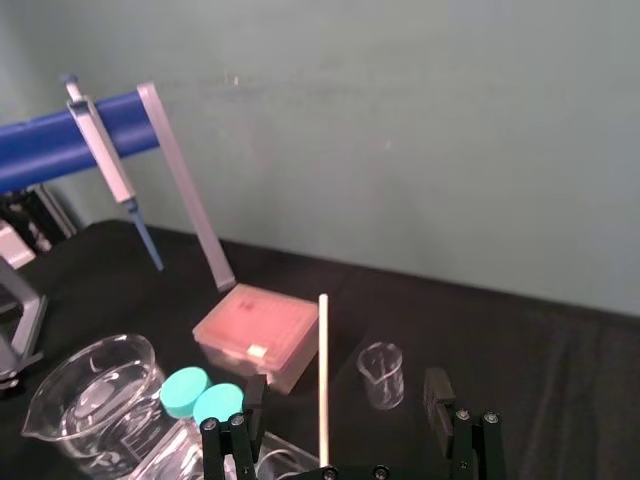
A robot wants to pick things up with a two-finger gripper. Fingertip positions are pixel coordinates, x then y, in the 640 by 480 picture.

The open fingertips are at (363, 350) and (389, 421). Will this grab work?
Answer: Yes

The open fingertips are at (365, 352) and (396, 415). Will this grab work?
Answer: Yes

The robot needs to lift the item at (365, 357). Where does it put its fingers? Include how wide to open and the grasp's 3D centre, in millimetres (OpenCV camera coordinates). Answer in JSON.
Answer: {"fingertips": [[351, 384], [414, 376]], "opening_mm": 60, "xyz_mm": [56, 127, 372]}

